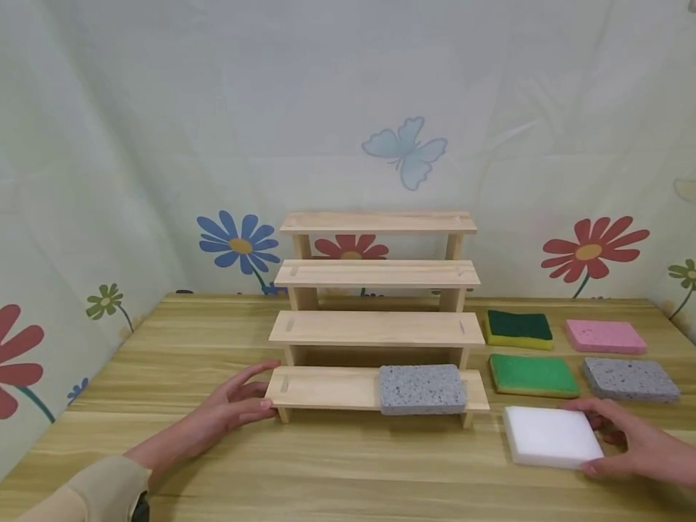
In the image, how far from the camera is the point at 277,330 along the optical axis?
0.51 meters

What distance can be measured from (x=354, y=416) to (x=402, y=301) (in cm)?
29.7

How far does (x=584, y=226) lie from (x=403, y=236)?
308 mm

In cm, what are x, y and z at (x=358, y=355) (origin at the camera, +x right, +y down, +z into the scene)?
(1.8, 17.6, 59.9)

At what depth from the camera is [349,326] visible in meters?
0.51

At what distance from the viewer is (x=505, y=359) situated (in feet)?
1.84

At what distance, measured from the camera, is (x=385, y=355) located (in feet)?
1.96

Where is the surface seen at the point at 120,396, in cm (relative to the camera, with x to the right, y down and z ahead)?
(-34.7, 22.9, 55.8)

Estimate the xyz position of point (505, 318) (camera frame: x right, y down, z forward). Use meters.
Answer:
(0.284, 0.115, 0.628)

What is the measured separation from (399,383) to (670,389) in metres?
0.40

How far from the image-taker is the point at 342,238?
648mm

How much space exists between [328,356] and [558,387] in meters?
0.35

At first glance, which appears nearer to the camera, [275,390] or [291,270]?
[275,390]

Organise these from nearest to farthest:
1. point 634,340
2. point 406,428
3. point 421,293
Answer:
point 406,428, point 634,340, point 421,293

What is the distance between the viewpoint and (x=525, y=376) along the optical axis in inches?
20.74

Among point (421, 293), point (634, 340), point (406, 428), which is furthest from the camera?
point (421, 293)

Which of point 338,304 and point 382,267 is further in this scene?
point 338,304

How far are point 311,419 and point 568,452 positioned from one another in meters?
0.33

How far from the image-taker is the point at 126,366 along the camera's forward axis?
0.62 meters

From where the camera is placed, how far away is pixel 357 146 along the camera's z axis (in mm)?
534

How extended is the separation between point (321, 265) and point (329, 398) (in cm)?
21.1

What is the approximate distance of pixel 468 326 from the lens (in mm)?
499

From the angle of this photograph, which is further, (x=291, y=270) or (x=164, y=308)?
(x=164, y=308)
